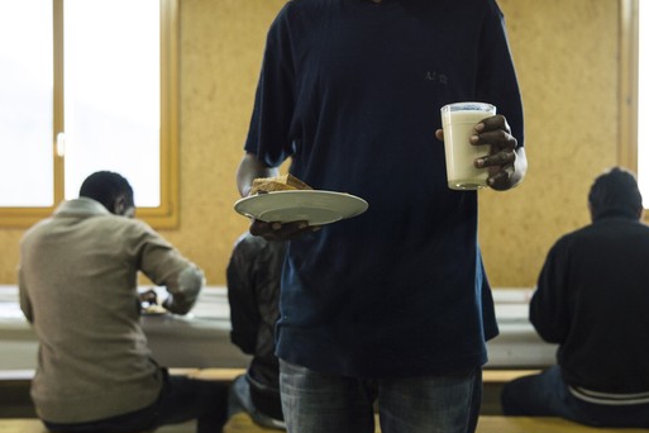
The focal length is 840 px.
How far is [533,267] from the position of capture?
4992mm

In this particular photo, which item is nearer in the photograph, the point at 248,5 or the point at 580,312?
the point at 580,312

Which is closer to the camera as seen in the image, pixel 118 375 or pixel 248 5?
pixel 118 375

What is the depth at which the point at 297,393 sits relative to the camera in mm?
1197

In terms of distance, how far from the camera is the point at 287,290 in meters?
1.25

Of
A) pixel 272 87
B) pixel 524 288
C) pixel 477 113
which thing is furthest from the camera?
pixel 524 288

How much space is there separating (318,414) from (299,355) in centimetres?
9

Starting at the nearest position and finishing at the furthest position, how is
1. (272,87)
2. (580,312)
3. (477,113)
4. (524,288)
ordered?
(477,113) → (272,87) → (580,312) → (524,288)

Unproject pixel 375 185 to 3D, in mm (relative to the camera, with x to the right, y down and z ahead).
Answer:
(70, -42, 1164)

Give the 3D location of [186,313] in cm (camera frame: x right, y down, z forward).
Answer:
(-43, 31, 269)

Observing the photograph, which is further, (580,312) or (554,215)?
(554,215)

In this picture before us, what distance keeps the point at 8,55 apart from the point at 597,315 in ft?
13.1

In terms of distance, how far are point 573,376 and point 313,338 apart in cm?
153

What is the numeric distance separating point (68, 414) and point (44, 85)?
124 inches

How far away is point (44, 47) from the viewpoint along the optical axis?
16.8 ft

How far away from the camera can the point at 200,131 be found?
5.09 metres

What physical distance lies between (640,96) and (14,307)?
360cm

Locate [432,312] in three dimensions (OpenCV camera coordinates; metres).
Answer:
(0.15, 0.13, 1.15)

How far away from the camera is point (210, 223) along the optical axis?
200 inches

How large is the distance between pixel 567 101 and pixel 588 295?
278 cm

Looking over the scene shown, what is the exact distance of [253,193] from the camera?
114cm

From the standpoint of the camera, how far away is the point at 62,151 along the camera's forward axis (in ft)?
16.7

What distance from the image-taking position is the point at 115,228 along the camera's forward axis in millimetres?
2506
